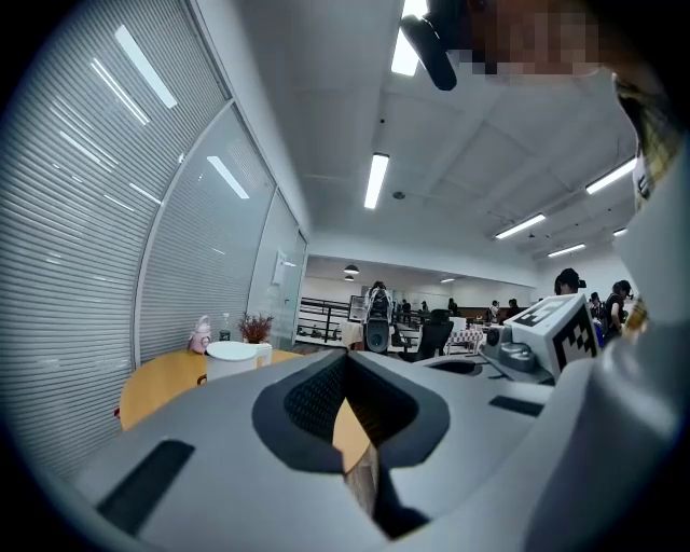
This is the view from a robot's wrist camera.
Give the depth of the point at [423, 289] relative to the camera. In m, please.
5.17m

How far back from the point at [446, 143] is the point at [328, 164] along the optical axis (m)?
0.78m

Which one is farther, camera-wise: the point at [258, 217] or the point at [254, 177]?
the point at [258, 217]

